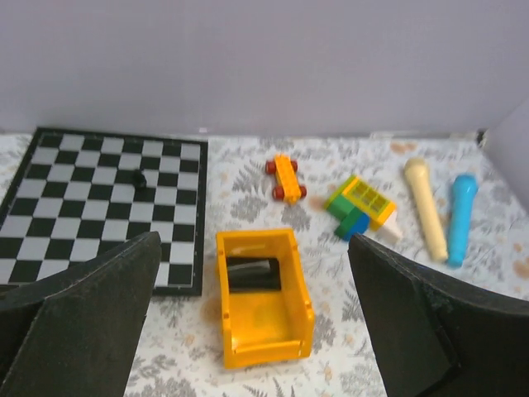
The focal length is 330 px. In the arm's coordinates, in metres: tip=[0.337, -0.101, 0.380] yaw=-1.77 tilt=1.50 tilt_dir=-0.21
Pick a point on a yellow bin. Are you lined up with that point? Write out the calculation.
Yellow bin: at (263, 332)
Where the gripper would land, going straight down: (205, 367)
Error right in the image ≈ 0.080 m
Error up in the image ≈ 0.051 m
Image right, in the arm's axes = (cos(yaw), sin(yaw)) = (cos(-1.77), sin(-1.77)) = (-0.198, -0.980)
Image up, in the arm's axes = (-sin(yaw), cos(yaw)) = (0.980, -0.198)
Move = error right × image right + error up × image up = 0.080 × (-0.198, -0.980) + 0.051 × (0.980, -0.198) = (0.034, -0.088) m
Target = tip + move = (0.337, -0.101) + (0.034, -0.088) = (0.371, -0.189) m
Distance to move = √(0.034² + (-0.088)²) = 0.094 m
Lined up (within 0.02 m)? 0.094 ≥ 0.02, so no
